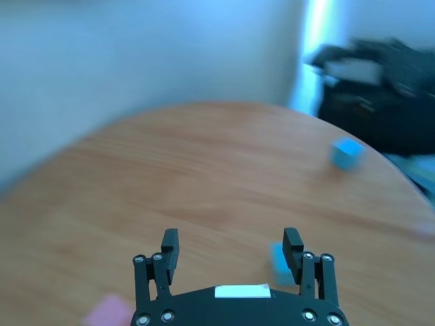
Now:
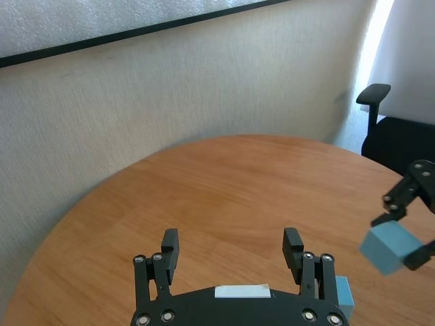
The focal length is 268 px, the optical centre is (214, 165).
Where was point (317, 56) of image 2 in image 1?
[267, 15]
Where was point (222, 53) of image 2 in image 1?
[163, 10]
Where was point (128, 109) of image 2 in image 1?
[56, 78]
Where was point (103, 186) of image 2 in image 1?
[37, 170]
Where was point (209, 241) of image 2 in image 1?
[160, 220]
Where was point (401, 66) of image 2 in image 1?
[347, 26]
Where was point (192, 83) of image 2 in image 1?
[131, 45]
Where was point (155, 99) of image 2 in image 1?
[88, 65]
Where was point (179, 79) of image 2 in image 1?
[114, 41]
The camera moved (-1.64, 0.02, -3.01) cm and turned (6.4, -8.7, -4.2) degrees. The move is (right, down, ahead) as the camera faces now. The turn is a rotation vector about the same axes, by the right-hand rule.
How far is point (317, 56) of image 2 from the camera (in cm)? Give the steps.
In image 1: (267, 15)
Lens distortion: small
Corrected for the turn = (267, 15) rotated by (-6.4, 8.7, 4.2) degrees = (317, 52)
Disparity in y = 52 - 56 = -4 px, too small to triangulate
Depth by eye: about 91.1 cm
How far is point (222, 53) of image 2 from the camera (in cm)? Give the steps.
In image 1: (163, 10)
Lens distortion: small
Corrected for the turn = (163, 10) rotated by (-6.4, 8.7, 4.2) degrees = (216, 48)
Disparity in x = 216 - 222 = -6 px, too small to triangulate
Depth by eye: about 62.3 cm
